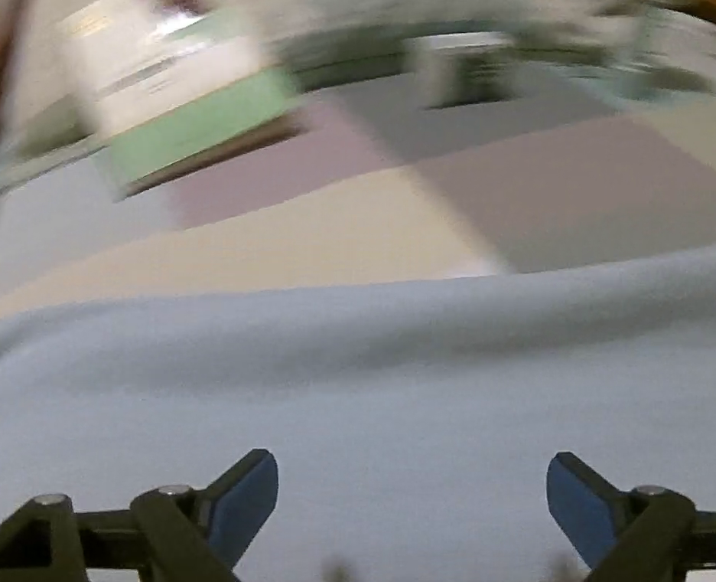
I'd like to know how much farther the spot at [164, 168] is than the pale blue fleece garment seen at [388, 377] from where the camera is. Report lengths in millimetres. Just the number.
177
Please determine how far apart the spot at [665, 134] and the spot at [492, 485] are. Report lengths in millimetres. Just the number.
378
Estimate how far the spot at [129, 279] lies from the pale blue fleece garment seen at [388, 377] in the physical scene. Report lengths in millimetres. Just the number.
180
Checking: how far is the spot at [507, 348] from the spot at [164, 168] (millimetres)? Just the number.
313
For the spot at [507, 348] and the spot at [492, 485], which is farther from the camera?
spot at [507, 348]
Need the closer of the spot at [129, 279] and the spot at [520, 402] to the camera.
spot at [520, 402]
